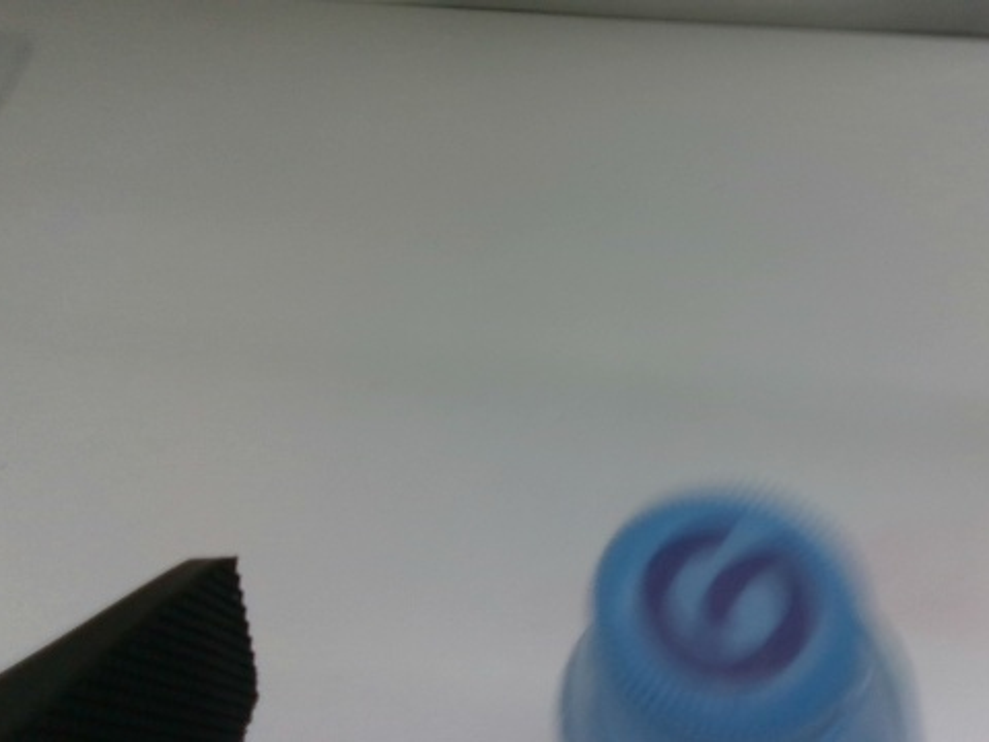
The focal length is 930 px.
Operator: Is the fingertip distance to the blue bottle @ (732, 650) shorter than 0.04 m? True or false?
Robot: true
